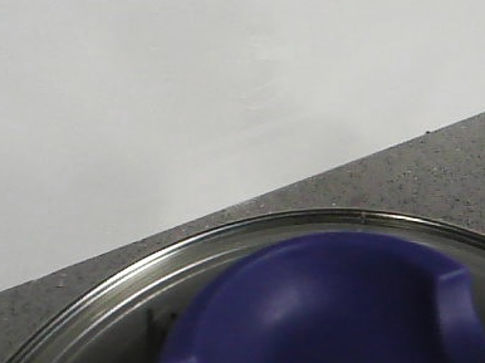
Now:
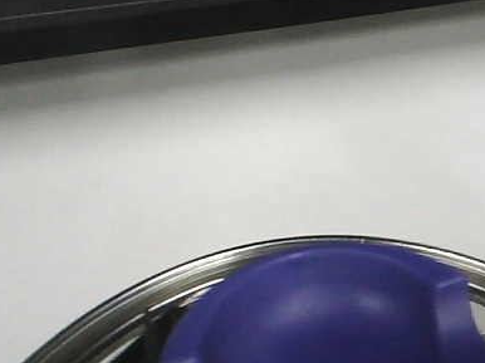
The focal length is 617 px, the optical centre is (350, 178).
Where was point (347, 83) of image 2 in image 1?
out of view
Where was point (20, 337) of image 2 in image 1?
out of view
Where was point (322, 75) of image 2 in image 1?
out of view
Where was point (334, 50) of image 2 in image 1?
out of view
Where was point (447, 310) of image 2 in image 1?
moved
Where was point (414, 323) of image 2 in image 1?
moved
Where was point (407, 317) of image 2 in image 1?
moved
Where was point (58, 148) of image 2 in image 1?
out of view
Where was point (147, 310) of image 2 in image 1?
moved
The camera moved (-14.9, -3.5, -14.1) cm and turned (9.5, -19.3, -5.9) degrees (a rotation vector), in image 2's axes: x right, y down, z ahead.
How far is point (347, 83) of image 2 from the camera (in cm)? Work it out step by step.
In image 1: out of view, so can't triangulate
Estimated depth ~ 40.5 cm
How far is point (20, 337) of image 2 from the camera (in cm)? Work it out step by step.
In image 1: out of view, so can't triangulate
Estimated depth ~ 43.6 cm
